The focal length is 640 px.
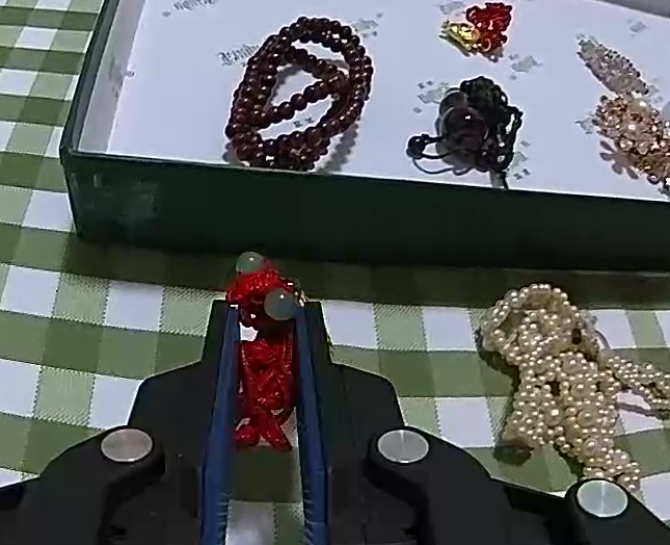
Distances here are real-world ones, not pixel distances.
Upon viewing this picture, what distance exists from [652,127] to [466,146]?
9.3 cm

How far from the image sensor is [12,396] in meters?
0.140

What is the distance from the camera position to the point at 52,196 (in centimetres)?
17.8

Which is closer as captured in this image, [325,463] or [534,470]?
[325,463]

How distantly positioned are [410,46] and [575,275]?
124mm

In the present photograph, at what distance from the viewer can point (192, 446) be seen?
0.262 feet

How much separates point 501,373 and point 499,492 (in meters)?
0.106

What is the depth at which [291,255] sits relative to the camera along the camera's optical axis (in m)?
0.182

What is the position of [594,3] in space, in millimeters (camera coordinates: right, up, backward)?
(159, 152, -334)

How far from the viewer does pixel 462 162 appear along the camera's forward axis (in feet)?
0.727

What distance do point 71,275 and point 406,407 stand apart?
9.6 centimetres

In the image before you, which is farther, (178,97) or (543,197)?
(178,97)

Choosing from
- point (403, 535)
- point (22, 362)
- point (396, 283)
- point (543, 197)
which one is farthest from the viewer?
point (396, 283)

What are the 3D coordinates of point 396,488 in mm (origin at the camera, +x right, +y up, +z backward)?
(8, -27, -76)

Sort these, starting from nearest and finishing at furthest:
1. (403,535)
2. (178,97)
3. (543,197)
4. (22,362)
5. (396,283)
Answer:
(403,535) → (22,362) → (543,197) → (396,283) → (178,97)

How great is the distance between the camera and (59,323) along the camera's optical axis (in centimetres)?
15.5

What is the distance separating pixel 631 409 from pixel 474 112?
0.114 meters

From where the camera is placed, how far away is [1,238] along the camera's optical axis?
0.165m

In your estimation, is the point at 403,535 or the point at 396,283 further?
the point at 396,283

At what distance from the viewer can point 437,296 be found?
0.612 feet

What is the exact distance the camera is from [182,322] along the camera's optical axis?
0.164 meters

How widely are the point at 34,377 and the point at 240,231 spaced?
0.066 metres

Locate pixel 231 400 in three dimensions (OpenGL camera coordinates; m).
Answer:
(-0.015, -0.019, -0.094)
